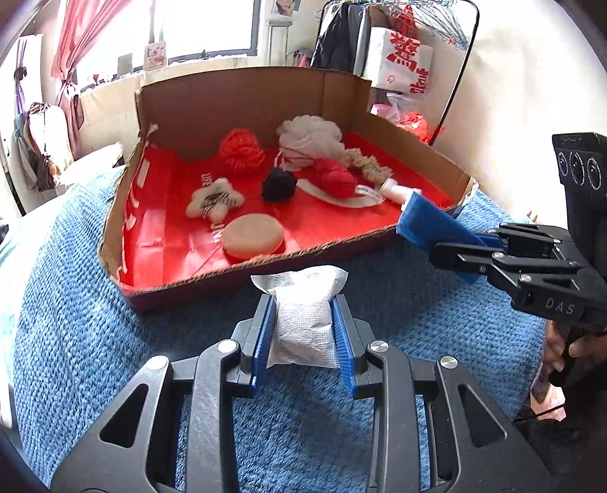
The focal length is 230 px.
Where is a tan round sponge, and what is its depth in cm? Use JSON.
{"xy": [251, 235], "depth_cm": 19.7}
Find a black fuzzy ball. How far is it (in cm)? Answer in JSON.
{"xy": [279, 185], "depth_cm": 23.1}
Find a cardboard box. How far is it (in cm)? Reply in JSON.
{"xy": [194, 110], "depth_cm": 27.0}
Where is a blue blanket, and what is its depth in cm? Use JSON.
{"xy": [302, 437], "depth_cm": 10.1}
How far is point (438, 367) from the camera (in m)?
0.062
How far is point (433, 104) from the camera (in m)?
0.926
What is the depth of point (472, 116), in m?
0.756
